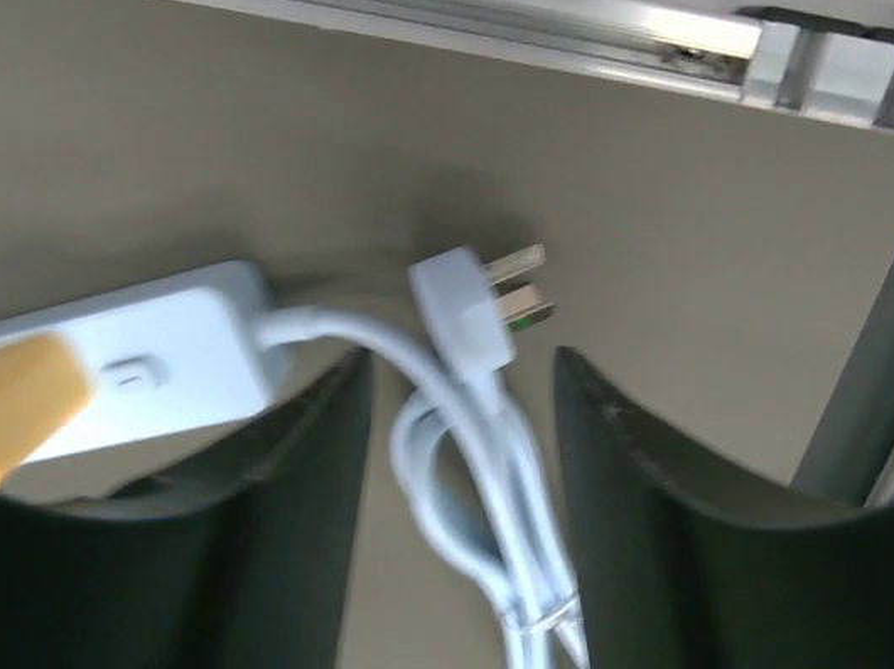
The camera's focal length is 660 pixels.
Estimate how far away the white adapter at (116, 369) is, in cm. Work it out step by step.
Physical size ≈ 4.6 cm
Opposite edges: (97, 297), (135, 440)
Size in the image = √((135 − 97)² + (440 − 297)²) = 148 px
Distance = focal length × physical size ÷ size in the image = 660 × 4.6 ÷ 148 = 20.5 cm
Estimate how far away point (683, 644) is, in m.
0.07
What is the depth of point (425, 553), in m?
0.25
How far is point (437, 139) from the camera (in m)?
0.19
